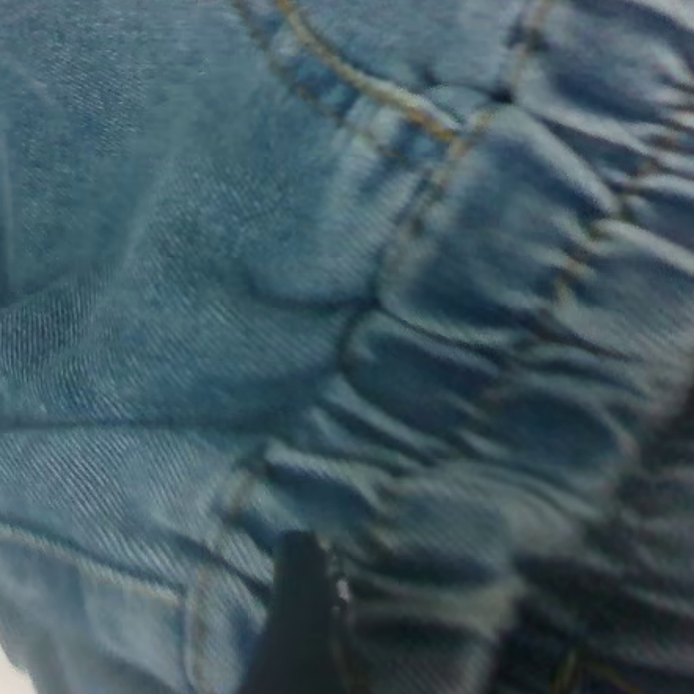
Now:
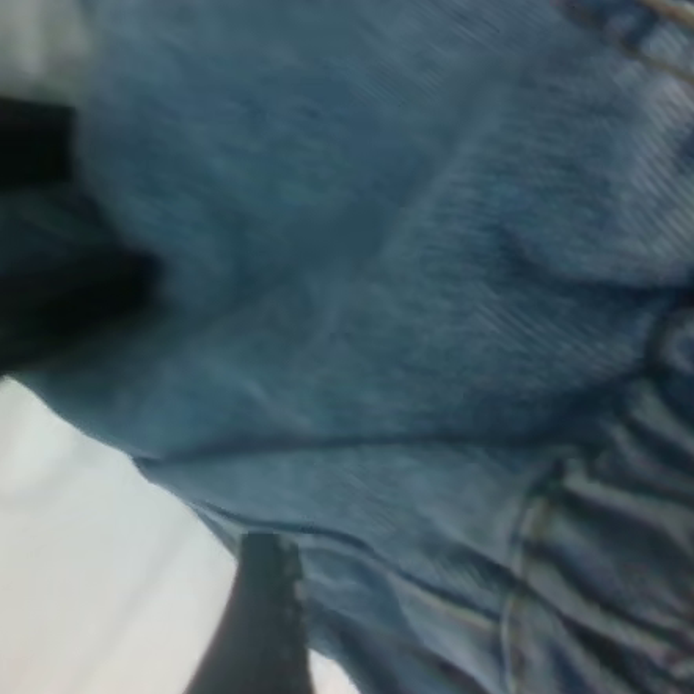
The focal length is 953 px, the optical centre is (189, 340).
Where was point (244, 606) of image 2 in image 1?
on the gripper
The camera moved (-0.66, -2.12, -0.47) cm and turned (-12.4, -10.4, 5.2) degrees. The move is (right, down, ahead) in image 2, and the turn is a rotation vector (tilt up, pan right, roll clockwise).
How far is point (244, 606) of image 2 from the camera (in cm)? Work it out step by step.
Match in image 1: it moves with the camera, so can't triangulate
Depth by eye ~ 10.4 cm
